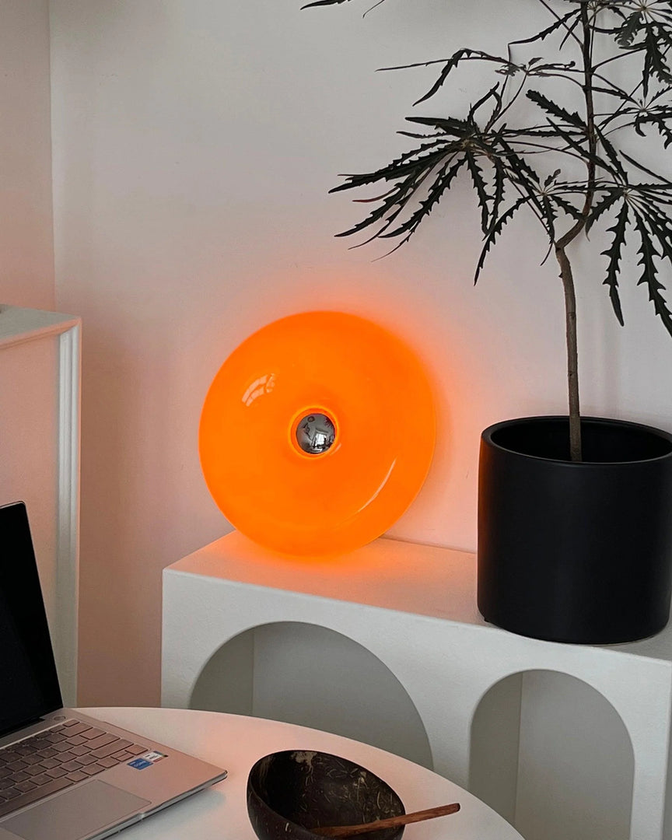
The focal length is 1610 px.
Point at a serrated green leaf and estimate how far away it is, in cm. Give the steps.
Location: (616, 260)
Edges: (621, 325), (623, 201)
Apparent span = √((623 - 621)² + (325 - 201)²) = 124 px
True span ≈ 14.0 cm
Depth = focal length × true span / apparent span = 1610 × 14.0 / 124 = 181.8 cm
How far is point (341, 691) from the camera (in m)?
2.287
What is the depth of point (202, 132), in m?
2.240
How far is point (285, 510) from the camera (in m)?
2.038
